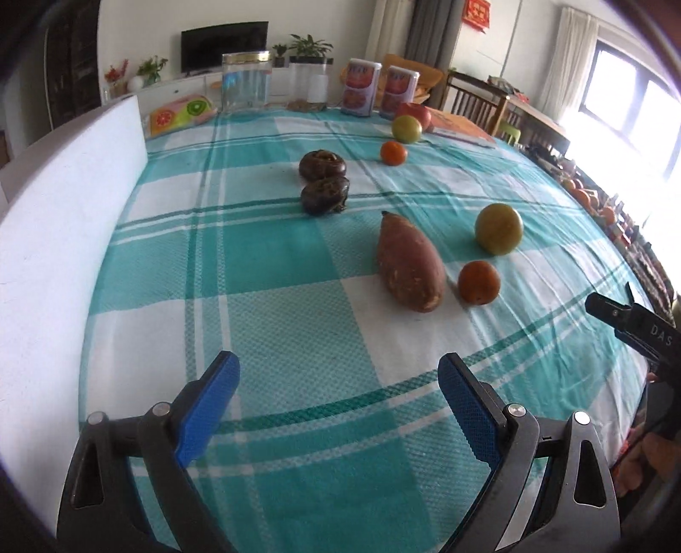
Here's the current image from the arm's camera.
The breadth of the reddish sweet potato is about 3.8 cm.
The camera is separated from the green fruit at (497, 223) by 19.6 cm.
Relative to the camera, the orange at (479, 279) sits at a depth of 16.1 cm.
The distance between the lens and the reddish sweet potato is 14.5 cm.
